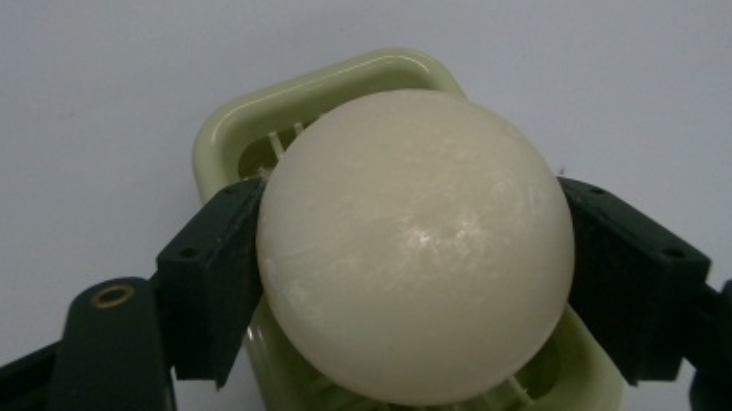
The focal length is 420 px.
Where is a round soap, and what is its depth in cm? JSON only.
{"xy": [415, 237], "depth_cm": 7.1}
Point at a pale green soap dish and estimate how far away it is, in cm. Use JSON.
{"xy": [567, 379], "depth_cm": 10.6}
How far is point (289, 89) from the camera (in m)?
0.13
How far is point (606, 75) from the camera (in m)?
0.17
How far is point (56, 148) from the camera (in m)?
0.16
